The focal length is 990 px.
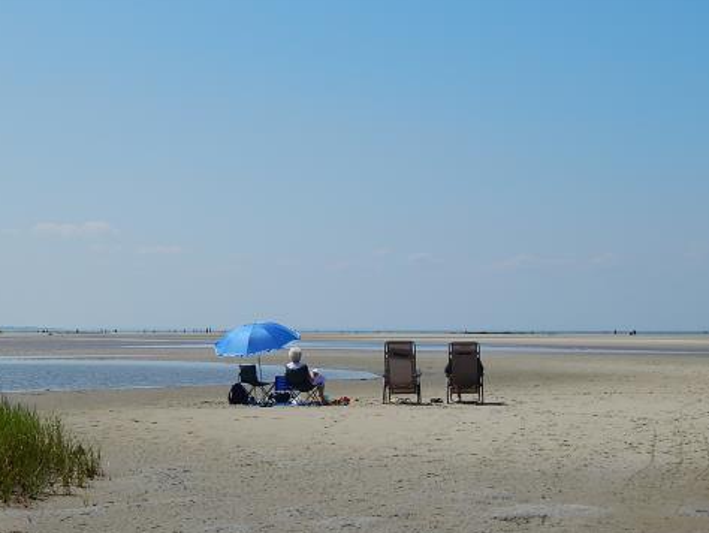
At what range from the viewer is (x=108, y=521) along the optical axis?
308 inches

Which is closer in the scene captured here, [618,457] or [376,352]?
[618,457]

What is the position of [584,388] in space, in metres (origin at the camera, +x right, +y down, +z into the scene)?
(5.31, 2.83, 23.08)

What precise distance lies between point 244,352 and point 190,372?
47.3 ft

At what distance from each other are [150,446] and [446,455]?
3.80 meters

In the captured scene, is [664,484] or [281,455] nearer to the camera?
[664,484]

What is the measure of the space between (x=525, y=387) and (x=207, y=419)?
34.4 feet

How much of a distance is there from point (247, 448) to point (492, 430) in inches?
149

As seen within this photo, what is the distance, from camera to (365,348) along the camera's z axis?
205 ft

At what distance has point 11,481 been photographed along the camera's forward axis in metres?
8.98

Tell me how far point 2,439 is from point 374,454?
4.25 metres

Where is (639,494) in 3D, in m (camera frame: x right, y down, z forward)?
(2.55, 2.05, 8.94)

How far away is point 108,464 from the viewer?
1090 centimetres

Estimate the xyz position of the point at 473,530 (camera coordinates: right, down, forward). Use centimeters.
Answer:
(89, 197, 738)

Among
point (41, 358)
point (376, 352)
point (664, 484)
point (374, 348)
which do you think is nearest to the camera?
point (664, 484)

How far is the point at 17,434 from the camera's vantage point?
10106mm

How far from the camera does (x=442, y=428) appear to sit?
14350 millimetres

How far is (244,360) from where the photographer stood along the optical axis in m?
46.1

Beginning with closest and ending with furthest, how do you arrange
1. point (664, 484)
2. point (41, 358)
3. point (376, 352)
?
point (664, 484), point (41, 358), point (376, 352)

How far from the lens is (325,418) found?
16065 millimetres

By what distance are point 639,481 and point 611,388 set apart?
1363cm

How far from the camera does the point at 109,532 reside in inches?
292

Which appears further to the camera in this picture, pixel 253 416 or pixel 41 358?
pixel 41 358
